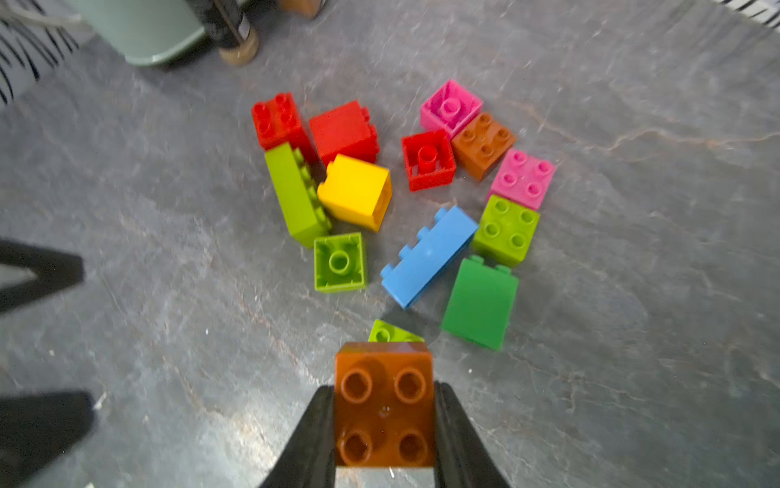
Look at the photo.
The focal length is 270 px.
**Question:** Imagine wiping the image blank with a sideways stroke beginning at the left border. Does the pink brick seen at [524, 177] vanish ahead of the centre point?
**Answer:** no

**Question:** After a quarter turn clockwise of the image, which of the orange brick seen at [383, 402] or the pink brick seen at [524, 177] lies closer to the right edge?
**Answer:** the pink brick

**Question:** A puck slides from the pink brick seen at [524, 177] horizontally toward the left border of the image. Will it go over the image's central vertical line?
**Answer:** yes

**Question:** Which side of the orange brick seen at [383, 402], right or left in the camera view, faces away from the lime square brick seen at [508, 222]?
**Answer:** left

**Question:** Sweeping the lime square brick seen at [508, 222] farther from the orange brick seen at [383, 402]: fingers go on which side of the lime square brick seen at [508, 222], right or left, in the camera view?
**Answer:** left

